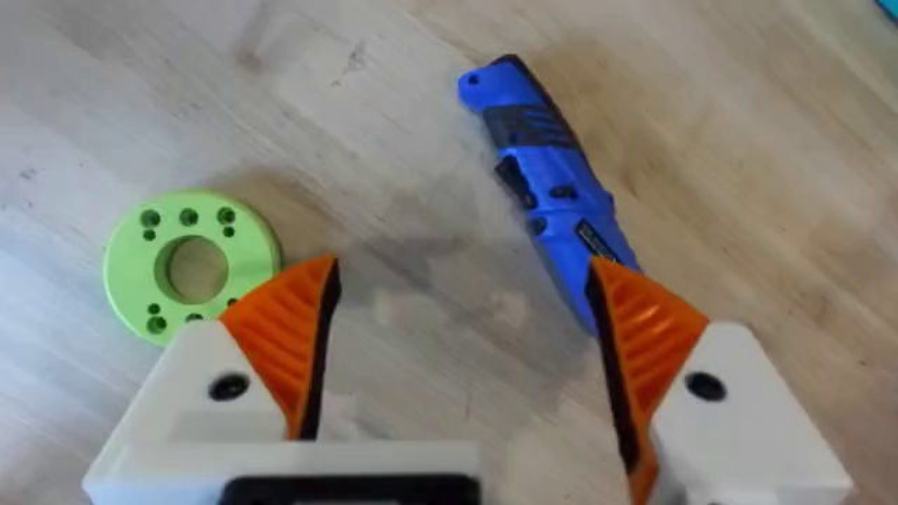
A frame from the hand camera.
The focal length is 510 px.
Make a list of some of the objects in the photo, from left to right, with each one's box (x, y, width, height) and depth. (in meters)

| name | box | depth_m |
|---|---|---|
| green plastic ring | [104, 192, 177, 153] | 0.265 |
| blue utility knife | [459, 55, 182, 280] | 0.288 |

